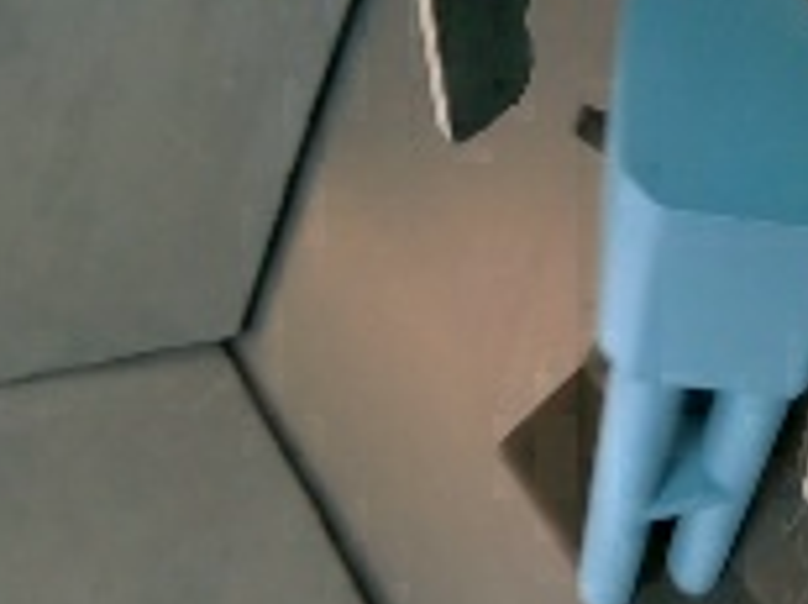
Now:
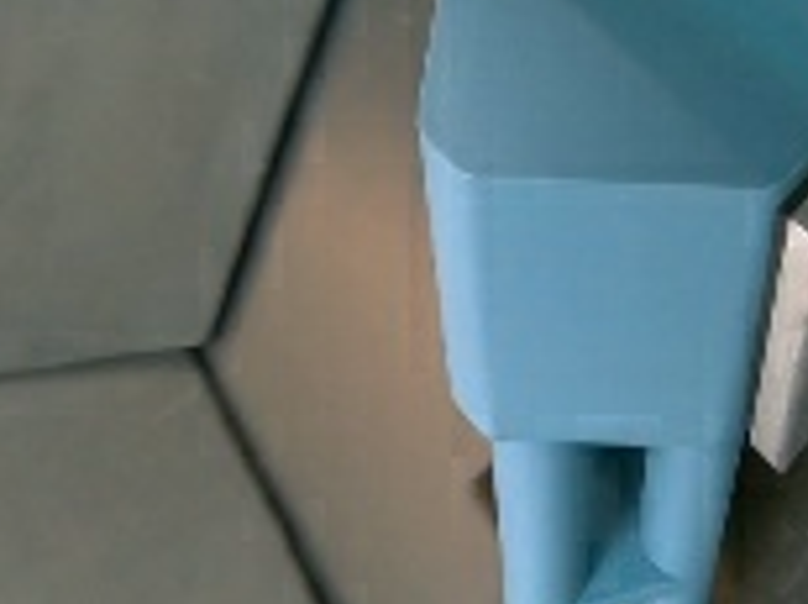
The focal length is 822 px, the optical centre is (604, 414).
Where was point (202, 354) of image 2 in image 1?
[232, 346]
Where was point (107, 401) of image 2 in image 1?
[145, 395]
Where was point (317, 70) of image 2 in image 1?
[340, 74]
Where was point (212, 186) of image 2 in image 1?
[242, 186]
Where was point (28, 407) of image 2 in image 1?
[71, 403]
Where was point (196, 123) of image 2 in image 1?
[227, 127]
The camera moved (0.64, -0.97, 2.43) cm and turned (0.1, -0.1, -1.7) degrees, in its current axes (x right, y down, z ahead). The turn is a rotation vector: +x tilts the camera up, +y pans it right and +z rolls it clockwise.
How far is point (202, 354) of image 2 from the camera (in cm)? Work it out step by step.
Match in image 1: (232, 346)
Lens distortion: small, but non-square pixels can throw off triangulation
Estimated depth ≈ 42.0 cm
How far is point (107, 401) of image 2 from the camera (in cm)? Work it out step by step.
Match in image 1: (145, 395)
Lens distortion: small
With the camera's turn undone = (145, 395) rotated by (-0.1, 0.1, 1.7) degrees = (148, 383)
Parallax in x = 148 - 107 = 41 px
Pixels from centre = 148 - 604 = -456 px
Depth = (focal length × move right - pixels from centre × move ahead) / parallax = (822 × 0.64 - (-456) × 2.43) / 41 = (526.08 - (-1108.08)) / 41 = 1634.16 / 41 = 39.9 cm
